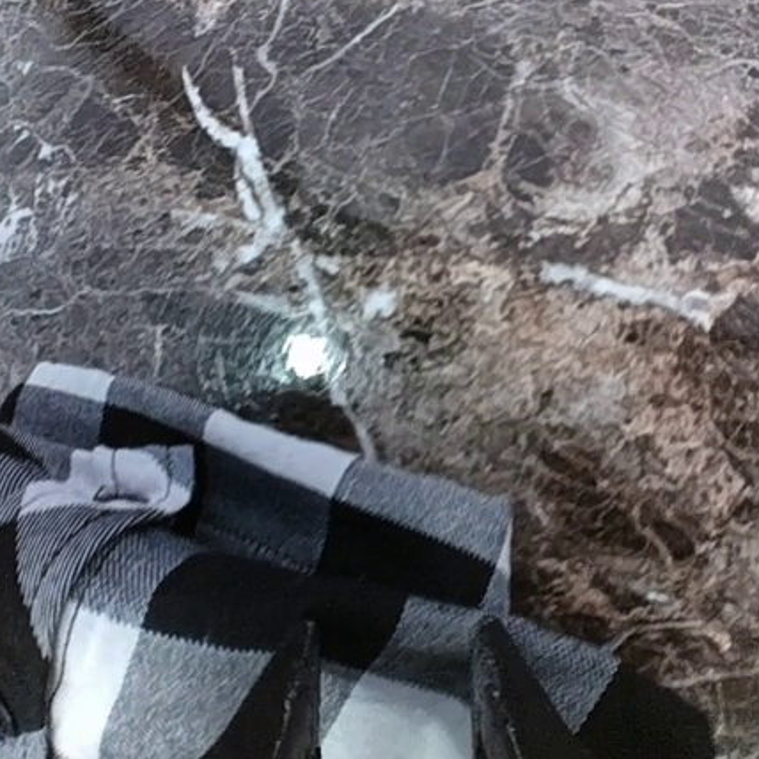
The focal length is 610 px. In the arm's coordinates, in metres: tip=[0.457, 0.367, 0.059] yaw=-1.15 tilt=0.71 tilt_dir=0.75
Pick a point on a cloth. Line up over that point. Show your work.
Cloth: pixel (128, 541)
Spot straight below the gripper: (400, 638)
Offset right in the picture ≈ -0.047 m
Offset up in the picture ≈ 0.015 m
Picture right, in the arm's axes = (cos(yaw), sin(yaw)) = (cos(-1.15), sin(-1.15)) = (0.408, -0.913)
Picture up, in the arm's axes = (-sin(yaw), cos(yaw)) = (0.913, 0.408)
Move = offset right × picture right + offset up × picture up = -0.047 × (0.408, -0.913) + 0.015 × (0.913, 0.408) = (-0.005, 0.049) m
New position = tip + move = (0.457, 0.367) + (-0.005, 0.049) = (0.452, 0.416) m
Length of the move = √((-0.005)² + 0.049²) = 0.049 m
Lined up already (within 0.02 m)? 0.049 ≥ 0.02, so no
